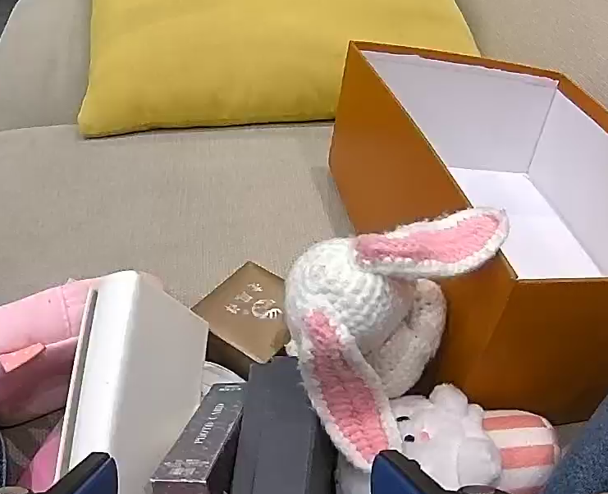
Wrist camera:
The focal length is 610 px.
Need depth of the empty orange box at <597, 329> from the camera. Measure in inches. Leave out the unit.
10.9
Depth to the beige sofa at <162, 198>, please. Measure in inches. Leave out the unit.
18.9
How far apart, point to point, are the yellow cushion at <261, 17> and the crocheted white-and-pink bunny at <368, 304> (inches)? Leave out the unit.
16.5
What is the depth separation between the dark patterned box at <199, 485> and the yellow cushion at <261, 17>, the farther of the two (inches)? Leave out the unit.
14.6
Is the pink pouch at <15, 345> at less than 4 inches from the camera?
No.
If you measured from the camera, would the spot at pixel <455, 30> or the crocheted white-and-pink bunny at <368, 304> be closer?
crocheted white-and-pink bunny at <368, 304>
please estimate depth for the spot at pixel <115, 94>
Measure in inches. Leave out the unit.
21.3
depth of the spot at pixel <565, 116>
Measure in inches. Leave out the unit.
19.5
